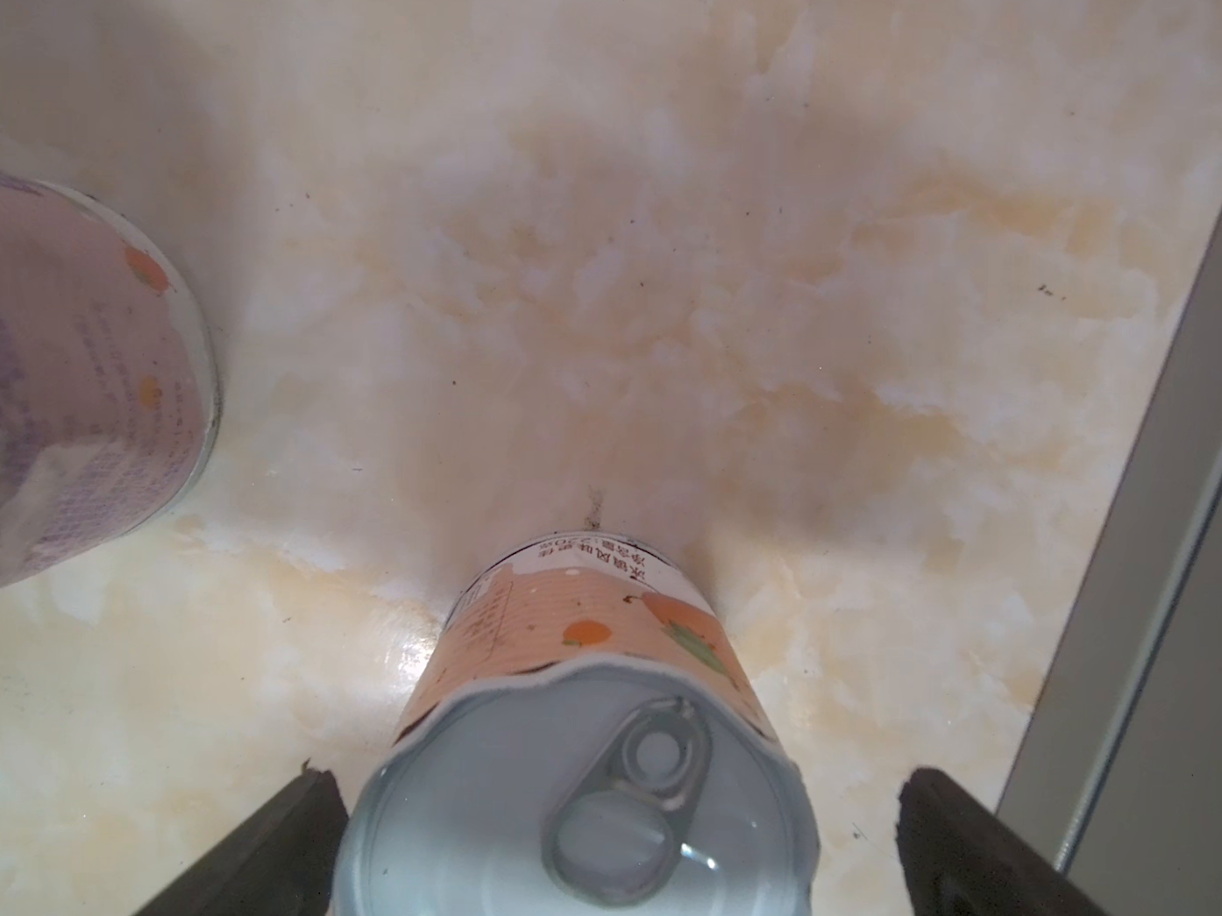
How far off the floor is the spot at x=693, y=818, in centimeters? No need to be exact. 6
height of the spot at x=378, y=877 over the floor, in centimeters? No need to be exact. 6
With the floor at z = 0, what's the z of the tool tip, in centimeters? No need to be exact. 6
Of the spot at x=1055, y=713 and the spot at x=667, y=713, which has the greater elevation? spot at x=667, y=713
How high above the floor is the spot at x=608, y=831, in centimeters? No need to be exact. 6
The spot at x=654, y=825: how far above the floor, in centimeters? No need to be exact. 6
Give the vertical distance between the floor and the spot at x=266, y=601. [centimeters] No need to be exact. 0
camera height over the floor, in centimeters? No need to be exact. 14
